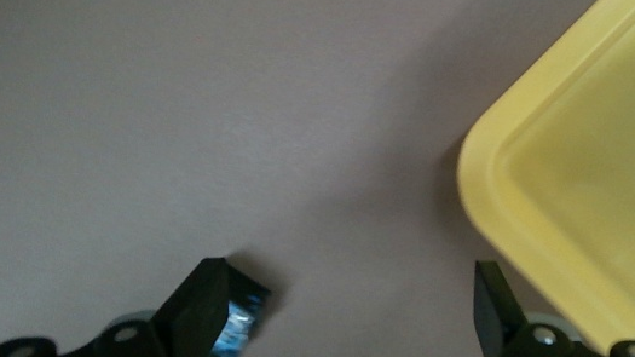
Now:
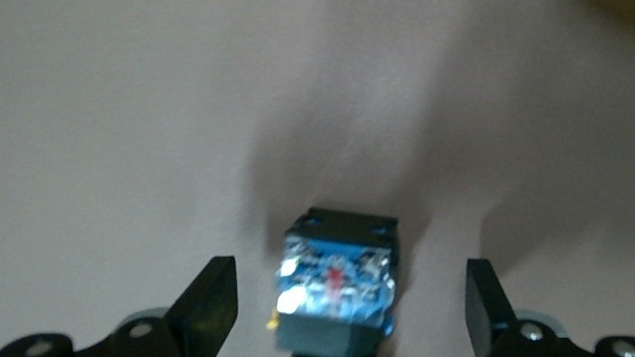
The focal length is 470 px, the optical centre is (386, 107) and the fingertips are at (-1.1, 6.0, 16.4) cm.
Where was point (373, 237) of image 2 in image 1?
[248, 302]
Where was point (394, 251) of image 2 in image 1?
[257, 317]
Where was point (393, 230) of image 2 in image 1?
[264, 299]
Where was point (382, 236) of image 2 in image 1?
[254, 304]
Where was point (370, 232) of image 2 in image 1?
[247, 297]
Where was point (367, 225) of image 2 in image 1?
[247, 292]
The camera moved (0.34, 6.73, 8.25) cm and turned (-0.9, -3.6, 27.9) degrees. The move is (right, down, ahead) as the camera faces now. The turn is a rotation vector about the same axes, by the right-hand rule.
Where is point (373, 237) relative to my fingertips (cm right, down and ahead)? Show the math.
Same point in image 1: (248, 302)
Lens distortion: small
Without the rotation = (248, 302) rotated by (0.9, 3.6, -27.9) degrees = (382, 326)
Parallax in y = 326 − 237 = 89 px
Pixels from centre = 326 − 107 = 219 px
Depth = (focal length × move down − pixels from centre × move ahead) ÷ parallax = (470 × 6.73 − 219 × 8.25) ÷ 89 = (3163.1 − 1806.75) ÷ 89 = 1356.35 ÷ 89 = 15.2 cm
Right of the camera = (x − centre x) × depth ÷ focal length = (373 − 386) × 15.2 ÷ 470 = -0.4 cm
Down from the camera = (y − centre y) × depth ÷ focal length = (237 − 107) × 15.2 ÷ 470 = 4.2 cm
From the fingertips = (right, down, depth) − fingertips = (-0.4, 4.2, 15.2) − (-1.1, 6.0, 16.4) = (0.7, -1.8, -1.2) cm
Would the fingertips close on that exact spot? no
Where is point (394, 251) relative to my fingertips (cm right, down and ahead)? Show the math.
Same point in image 1: (257, 317)
Lens distortion: small
Without the rotation = (257, 317) rotated by (0.9, 3.6, -27.9) degrees = (397, 335)
Parallax in y = 335 − 251 = 84 px
Pixels from centre = 335 − 107 = 228 px
Depth = (focal length × move down − pixels from centre × move ahead) ÷ parallax = (470 × 6.73 − 228 × 8.25) ÷ 84 = (3163.1 − 1881) ÷ 84 = 1282.1 ÷ 84 = 15.3 cm
Right of the camera = (x − centre x) × depth ÷ focal length = (394 − 386) × 15.3 ÷ 470 = 0.3 cm
Down from the camera = (y − centre y) × depth ÷ focal length = (251 − 107) × 15.3 ÷ 470 = 4.7 cm
From the fingertips = (right, down, depth) − fingertips = (0.3, 4.7, 15.3) − (-1.1, 6.0, 16.4) = (1.4, -1.3, -1.1) cm
Would the fingertips close on that exact spot? maybe
